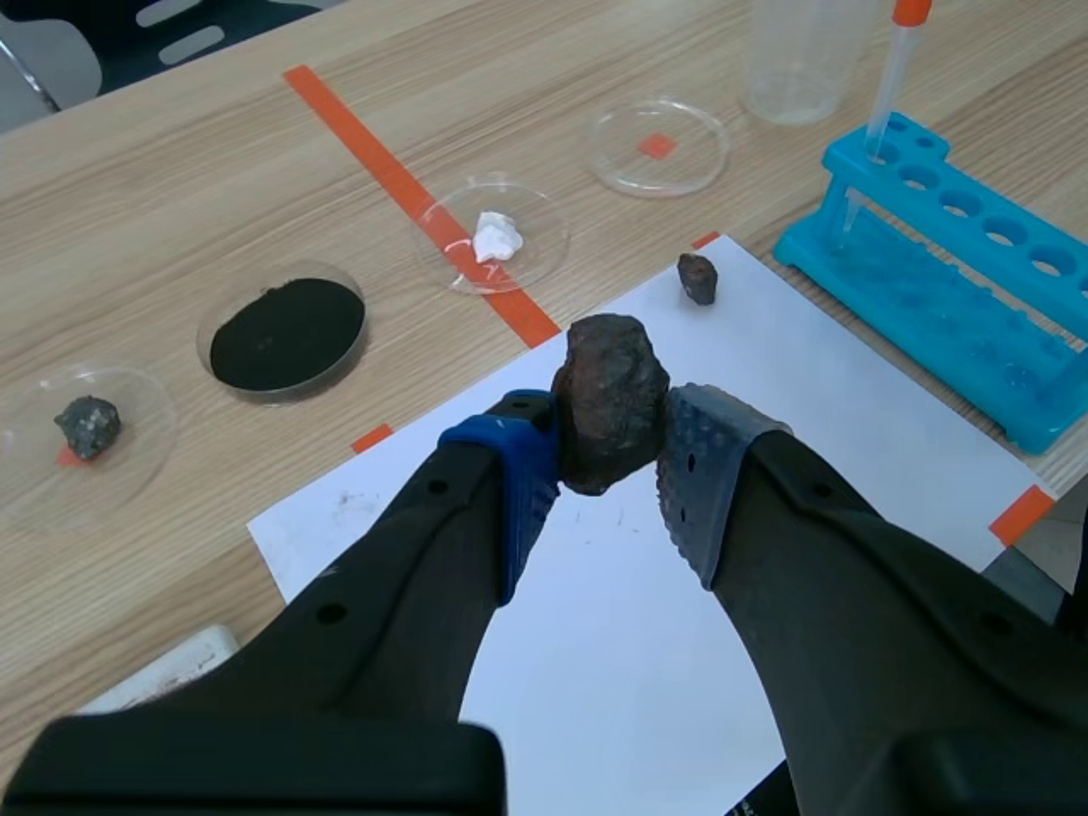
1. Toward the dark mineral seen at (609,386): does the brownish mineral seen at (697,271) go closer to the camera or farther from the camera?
Closer.
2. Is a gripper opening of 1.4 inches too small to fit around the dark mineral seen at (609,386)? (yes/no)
No.
